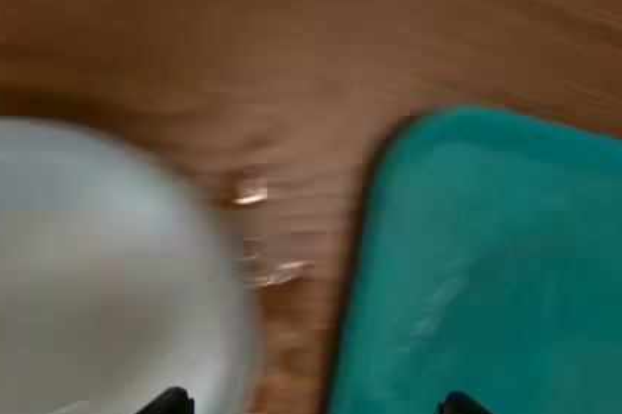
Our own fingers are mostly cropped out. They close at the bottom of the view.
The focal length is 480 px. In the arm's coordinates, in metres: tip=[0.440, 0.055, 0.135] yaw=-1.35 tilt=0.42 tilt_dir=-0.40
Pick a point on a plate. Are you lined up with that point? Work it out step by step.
Plate: pixel (45, 294)
Going straight down, the gripper lands at: (240, 278)
Error right in the image ~ -0.086 m
Error up in the image ~ -0.003 m
Image right, in the arm's axes = (cos(yaw), sin(yaw)) = (cos(-1.35), sin(-1.35)) = (0.219, -0.976)
Image up, in the arm's axes = (-sin(yaw), cos(yaw)) = (0.976, 0.219)
Move = error right * image right + error up * image up = -0.086 * (0.219, -0.976) + (-0.003) * (0.976, 0.219) = (-0.022, 0.083) m
Goal = tip + move = (0.440, 0.055) + (-0.022, 0.083) = (0.418, 0.138) m
Distance to move = sqrt((-0.022)**2 + 0.083**2) = 0.086 m
Lined up (within 0.02 m)? 0.086 >= 0.02, so no
